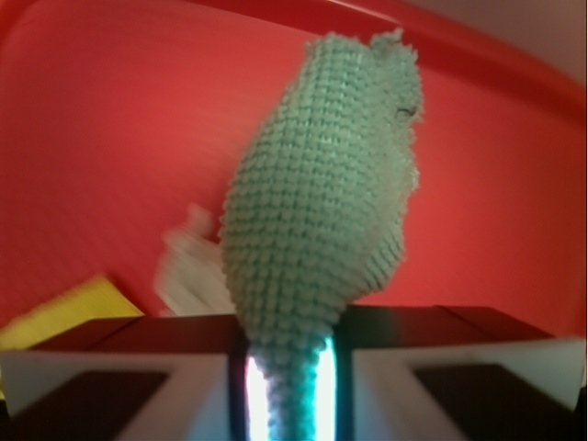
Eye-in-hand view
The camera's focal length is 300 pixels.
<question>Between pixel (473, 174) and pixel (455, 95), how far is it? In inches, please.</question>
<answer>Close to 1.9 in.</answer>
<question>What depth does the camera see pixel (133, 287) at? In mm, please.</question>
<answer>I'd say 162 mm.</answer>
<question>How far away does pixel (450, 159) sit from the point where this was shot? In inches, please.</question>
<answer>6.9 in, roughly.</answer>
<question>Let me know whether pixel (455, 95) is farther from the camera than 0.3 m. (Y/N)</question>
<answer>N</answer>
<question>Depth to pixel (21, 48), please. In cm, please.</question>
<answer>The camera is 14.0 cm from pixel (21, 48).</answer>
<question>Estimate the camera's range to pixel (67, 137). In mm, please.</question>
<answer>Estimated at 149 mm.</answer>
